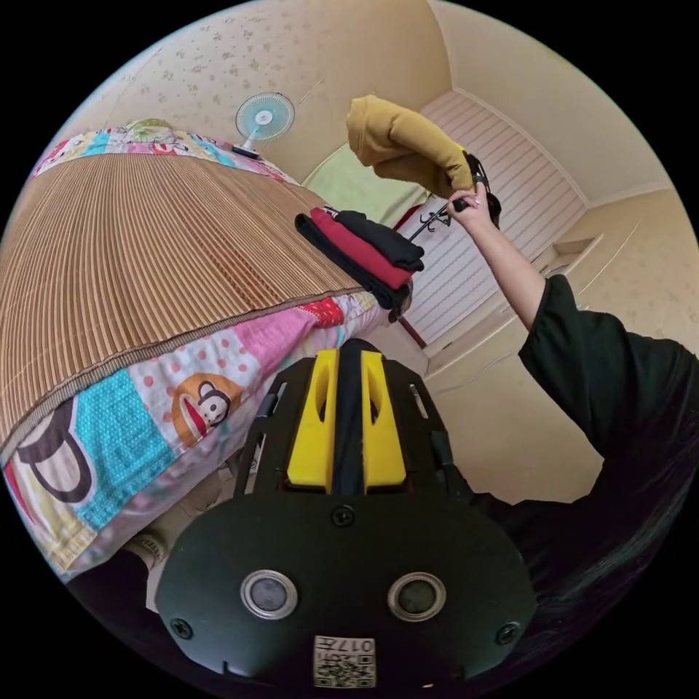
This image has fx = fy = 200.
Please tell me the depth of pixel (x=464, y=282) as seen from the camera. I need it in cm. ~219.5 cm
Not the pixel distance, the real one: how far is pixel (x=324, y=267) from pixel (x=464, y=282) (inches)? ~90.8 in
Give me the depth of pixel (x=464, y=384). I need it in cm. ~133.4 cm
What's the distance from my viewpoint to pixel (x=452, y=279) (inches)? ~88.0 in
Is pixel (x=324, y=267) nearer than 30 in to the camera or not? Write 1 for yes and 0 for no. 1
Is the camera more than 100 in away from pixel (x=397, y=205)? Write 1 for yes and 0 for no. 0
